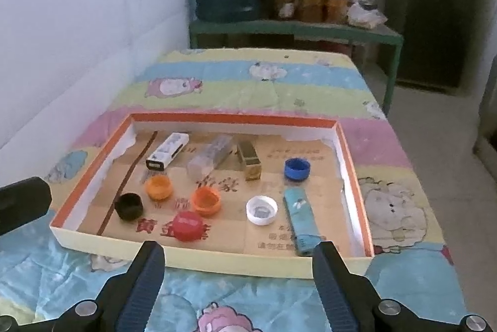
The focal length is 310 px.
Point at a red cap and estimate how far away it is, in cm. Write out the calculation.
Position in the image: (187, 225)
Opposite edges: (175, 215), (199, 239)
Size in the image = sqrt((199 - 175)^2 + (239 - 215)^2) = 34 px
Actual size: about 3.2 cm
Depth = focal length * actual size / size in the image = 310 * 3.2 / 34 = 29.2 cm
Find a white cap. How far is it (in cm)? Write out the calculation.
Position in the image: (261, 209)
Opposite edges: (245, 210), (277, 210)
Size in the image = 277 - 245 = 32 px
Actual size: about 3.2 cm
Depth = focal length * actual size / size in the image = 310 * 3.2 / 32 = 31.0 cm
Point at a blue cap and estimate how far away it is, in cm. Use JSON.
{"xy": [296, 169], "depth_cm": 36.0}
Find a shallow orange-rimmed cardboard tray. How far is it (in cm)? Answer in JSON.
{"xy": [352, 189], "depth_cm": 30.6}
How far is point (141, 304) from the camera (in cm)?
9.0
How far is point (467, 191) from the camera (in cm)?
106.9
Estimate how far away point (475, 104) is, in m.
1.75
